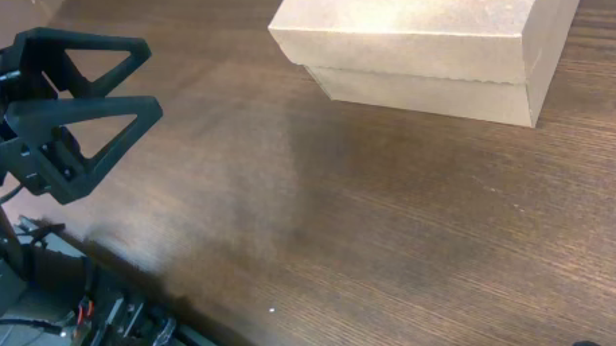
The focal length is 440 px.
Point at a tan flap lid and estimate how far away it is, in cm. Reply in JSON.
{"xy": [436, 18], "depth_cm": 27.0}
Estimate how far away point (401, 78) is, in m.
0.336
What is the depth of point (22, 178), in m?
0.275
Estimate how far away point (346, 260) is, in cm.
34.9
